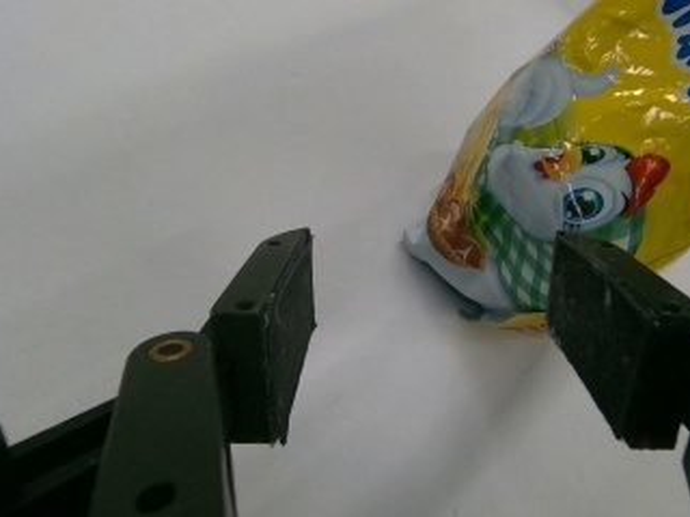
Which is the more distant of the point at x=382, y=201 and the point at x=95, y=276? I think the point at x=382, y=201.
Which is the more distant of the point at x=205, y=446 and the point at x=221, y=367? I think the point at x=221, y=367.
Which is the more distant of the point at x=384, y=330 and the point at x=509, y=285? I think the point at x=384, y=330.
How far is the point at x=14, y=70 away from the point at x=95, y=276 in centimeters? They're about 10.3 cm apart.
